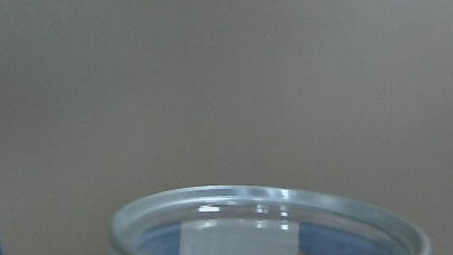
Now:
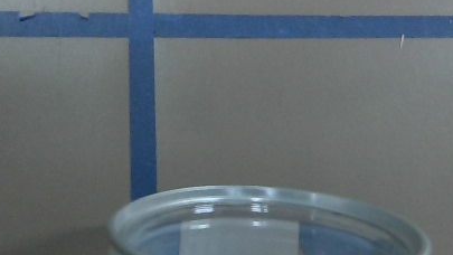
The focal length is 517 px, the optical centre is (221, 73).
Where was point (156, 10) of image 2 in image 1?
out of view
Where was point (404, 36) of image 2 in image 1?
out of view
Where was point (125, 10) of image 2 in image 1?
out of view
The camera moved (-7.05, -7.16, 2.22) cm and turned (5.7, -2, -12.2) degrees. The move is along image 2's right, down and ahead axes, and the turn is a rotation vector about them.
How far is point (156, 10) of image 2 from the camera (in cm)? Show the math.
Same point in image 1: out of view, so can't triangulate
Estimated depth ≈ 19.8 cm
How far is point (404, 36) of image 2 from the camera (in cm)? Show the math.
Same point in image 1: out of view, so can't triangulate
Estimated depth ≈ 21.4 cm
